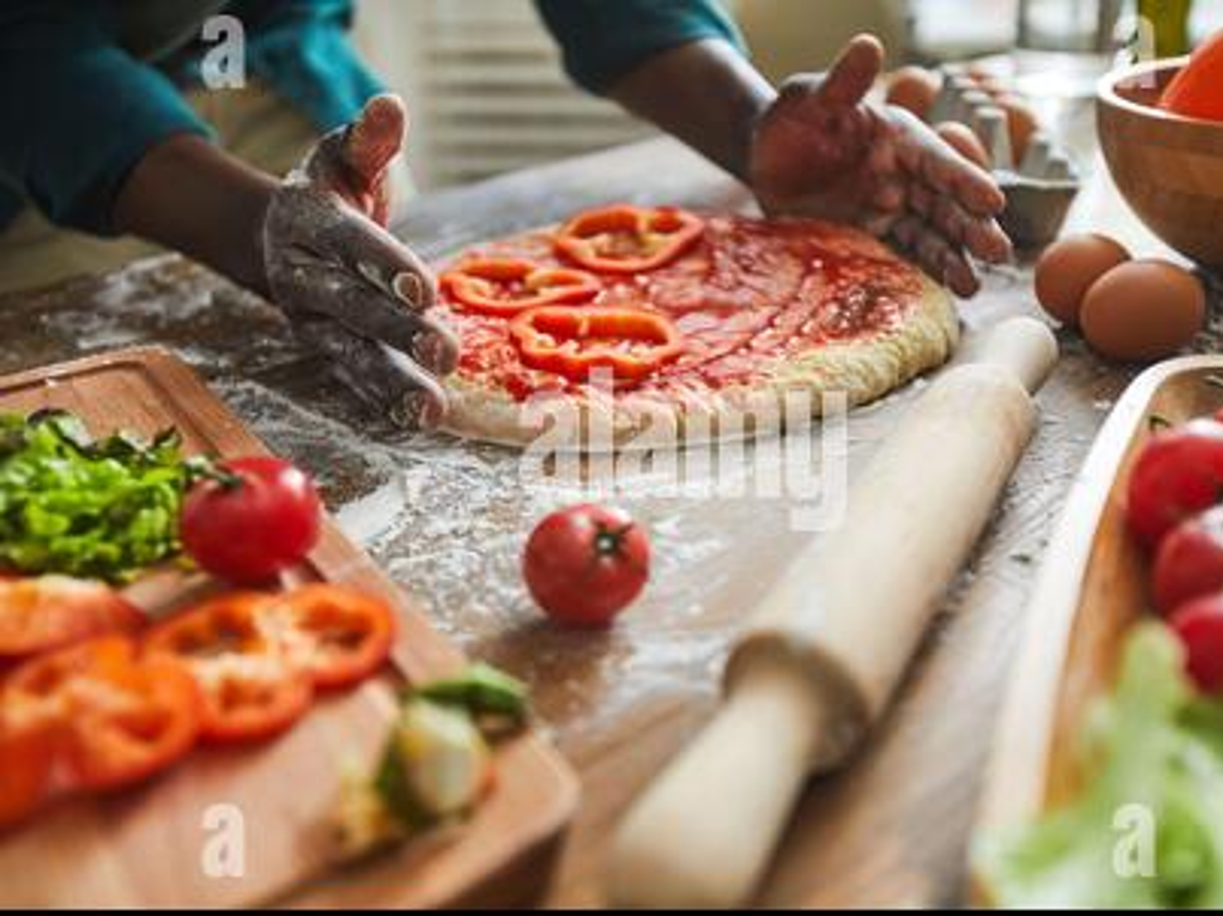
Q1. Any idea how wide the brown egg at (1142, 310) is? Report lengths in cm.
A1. ~4.5 centimeters

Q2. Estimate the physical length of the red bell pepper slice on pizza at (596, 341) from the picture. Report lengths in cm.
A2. ~7.8 centimeters

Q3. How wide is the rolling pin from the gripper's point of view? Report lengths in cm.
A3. ~5.1 centimeters

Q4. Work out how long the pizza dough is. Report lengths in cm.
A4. ~23.6 centimeters

